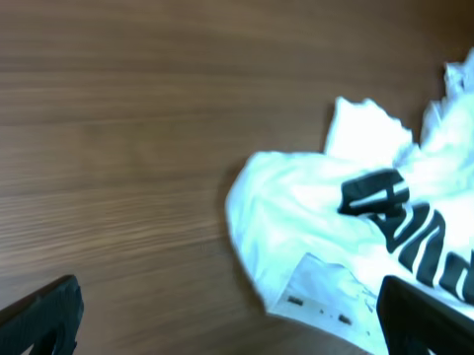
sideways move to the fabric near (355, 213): right 12 cm
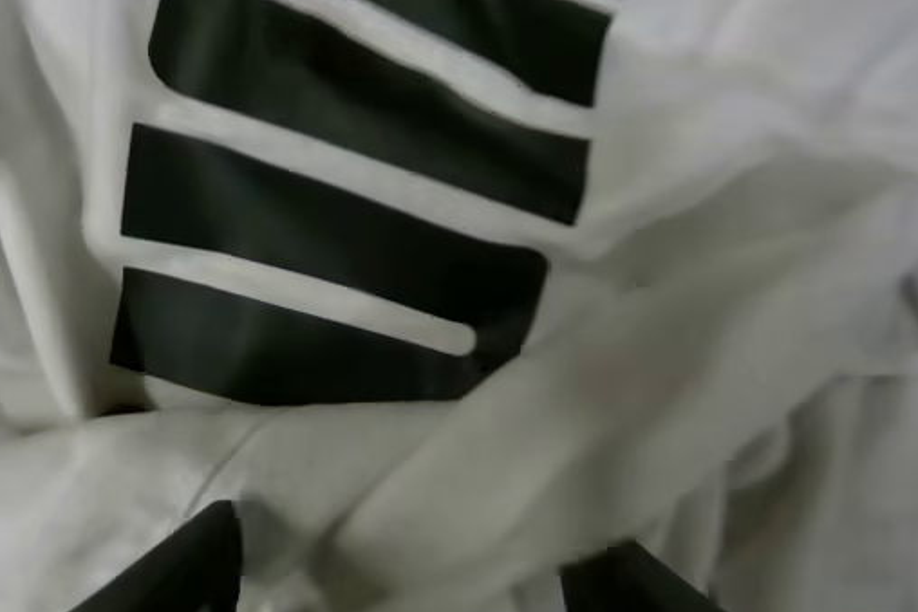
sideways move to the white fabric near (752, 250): right 7 cm
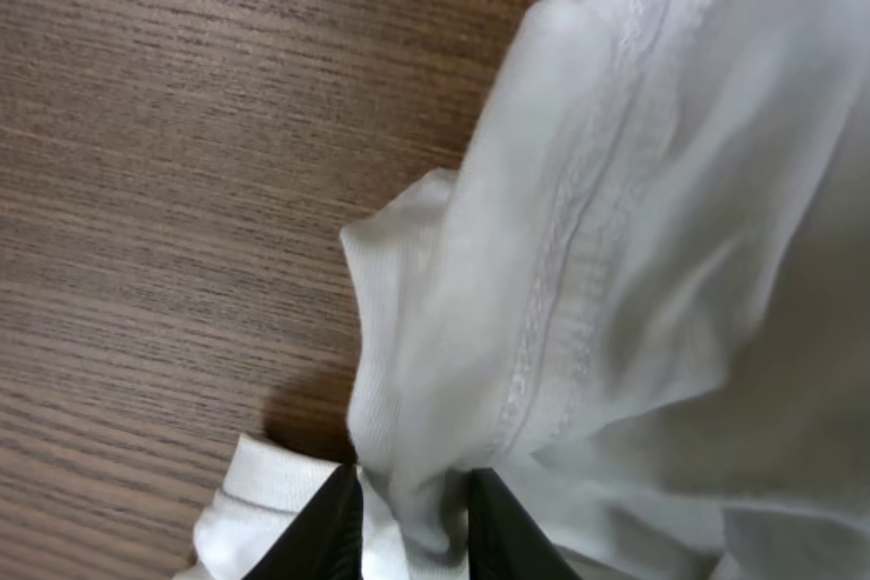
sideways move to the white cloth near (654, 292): right 5 cm
